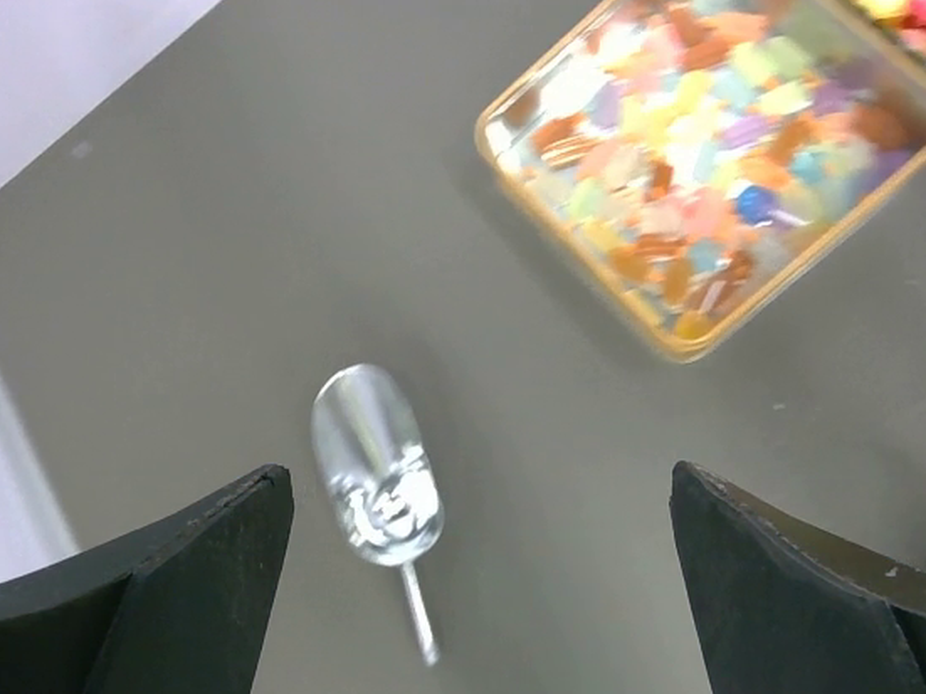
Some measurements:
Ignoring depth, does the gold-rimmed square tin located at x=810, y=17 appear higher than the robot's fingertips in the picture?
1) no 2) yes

2

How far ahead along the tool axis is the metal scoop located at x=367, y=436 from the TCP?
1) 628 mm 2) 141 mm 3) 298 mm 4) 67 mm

2

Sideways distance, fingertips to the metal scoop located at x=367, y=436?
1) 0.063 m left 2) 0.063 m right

1

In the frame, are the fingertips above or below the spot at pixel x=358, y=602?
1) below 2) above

2

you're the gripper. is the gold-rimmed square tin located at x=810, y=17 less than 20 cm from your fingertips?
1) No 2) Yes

1

